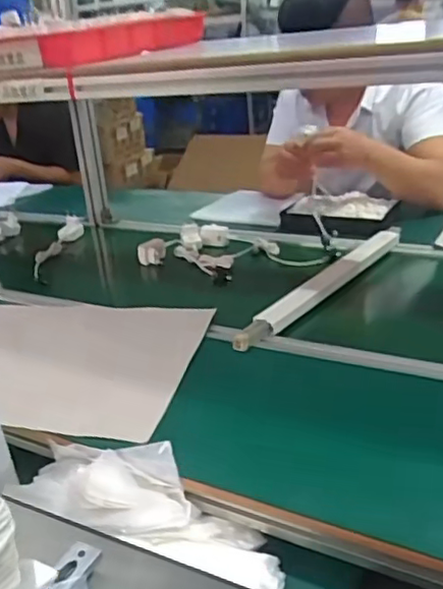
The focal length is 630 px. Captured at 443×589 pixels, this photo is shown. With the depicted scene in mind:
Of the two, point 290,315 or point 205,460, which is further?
point 290,315

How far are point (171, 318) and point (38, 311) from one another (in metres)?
0.27

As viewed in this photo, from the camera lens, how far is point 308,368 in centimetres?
87.9

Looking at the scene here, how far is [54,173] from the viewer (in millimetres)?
2200

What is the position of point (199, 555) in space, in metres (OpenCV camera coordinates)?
(-0.024, 0.277, 0.635)

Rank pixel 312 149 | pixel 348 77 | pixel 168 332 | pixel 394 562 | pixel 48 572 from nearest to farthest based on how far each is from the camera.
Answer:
pixel 48 572 → pixel 394 562 → pixel 348 77 → pixel 168 332 → pixel 312 149

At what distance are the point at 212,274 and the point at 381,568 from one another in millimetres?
742

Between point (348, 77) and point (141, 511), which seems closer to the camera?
point (141, 511)

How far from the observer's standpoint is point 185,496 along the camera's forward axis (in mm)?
695

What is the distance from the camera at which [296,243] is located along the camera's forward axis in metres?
1.36

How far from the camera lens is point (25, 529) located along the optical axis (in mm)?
614

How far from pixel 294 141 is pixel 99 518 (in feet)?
3.24

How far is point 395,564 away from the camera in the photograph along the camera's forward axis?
59.7 cm

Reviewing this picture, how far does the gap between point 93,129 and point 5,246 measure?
1.196 feet

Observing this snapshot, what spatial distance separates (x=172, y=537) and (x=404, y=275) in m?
0.74

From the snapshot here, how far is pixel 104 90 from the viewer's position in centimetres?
96.4

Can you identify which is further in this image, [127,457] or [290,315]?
[290,315]

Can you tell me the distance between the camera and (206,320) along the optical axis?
1.02 m

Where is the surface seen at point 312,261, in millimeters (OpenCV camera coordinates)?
(173, -59, 1257)

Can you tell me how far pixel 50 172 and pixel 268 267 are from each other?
1204 millimetres

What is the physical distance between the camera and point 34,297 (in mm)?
1189

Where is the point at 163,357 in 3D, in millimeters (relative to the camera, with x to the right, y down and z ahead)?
(-88, 96, 922)

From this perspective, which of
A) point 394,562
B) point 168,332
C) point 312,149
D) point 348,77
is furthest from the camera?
point 312,149
